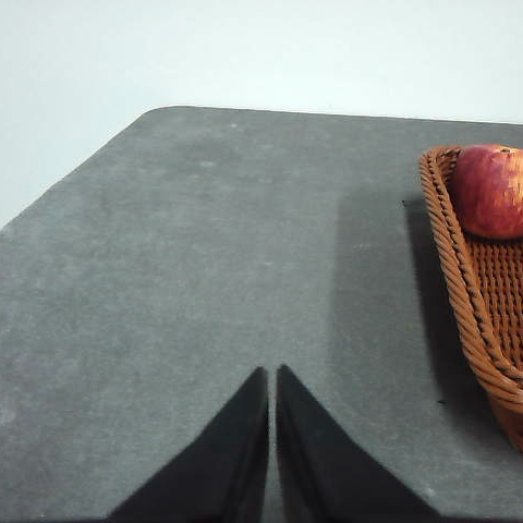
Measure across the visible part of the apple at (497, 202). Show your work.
True size ≈ 6.7 cm
Endpoints: (492, 237), (505, 147)
Size in the image = √((505 − 492)² + (237 − 147)²) = 91 px
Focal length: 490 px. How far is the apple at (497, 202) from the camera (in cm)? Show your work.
Depth = focal length × true size / size in the image = 490 × 6.7 / 91 = 36.1 cm
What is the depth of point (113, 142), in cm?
62.0
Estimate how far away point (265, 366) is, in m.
0.285
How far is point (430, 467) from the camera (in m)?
0.232
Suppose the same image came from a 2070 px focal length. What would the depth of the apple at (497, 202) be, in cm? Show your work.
Depth = focal length × true size / size in the image = 2070 × 6.7 / 91 = 152.4 cm
